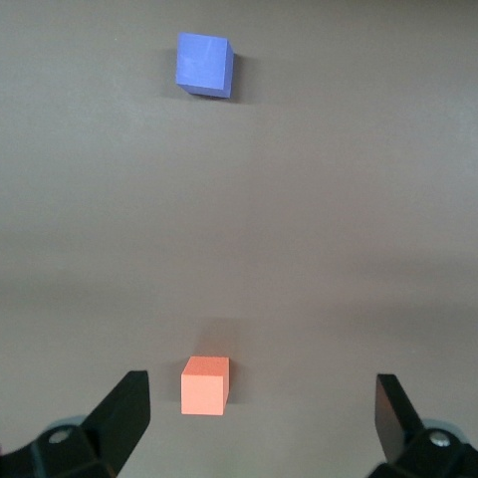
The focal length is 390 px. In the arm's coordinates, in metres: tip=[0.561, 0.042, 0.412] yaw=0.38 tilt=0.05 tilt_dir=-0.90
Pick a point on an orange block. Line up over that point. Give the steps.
Orange block: at (205, 384)
Where the gripper would land: (277, 235)
Offset right in the image ~ -0.107 m
Offset up in the image ~ -0.209 m
Image right, in the arm's axes = (cos(yaw), sin(yaw)) = (cos(0.38), sin(0.38)) = (0.929, 0.371)
Image up, in the arm's axes = (-sin(yaw), cos(yaw)) = (-0.371, 0.929)
Move = offset right * image right + offset up * image up = -0.107 * (0.929, 0.371) + (-0.209) * (-0.371, 0.929) = (-0.022, -0.234) m
Target = tip + move = (0.561, 0.042) + (-0.022, -0.234) = (0.539, -0.192) m
Length of the move = sqrt((-0.022)**2 + (-0.234)**2) = 0.235 m
Lined up before moving (within 0.02 m)? 0.235 >= 0.02, so no
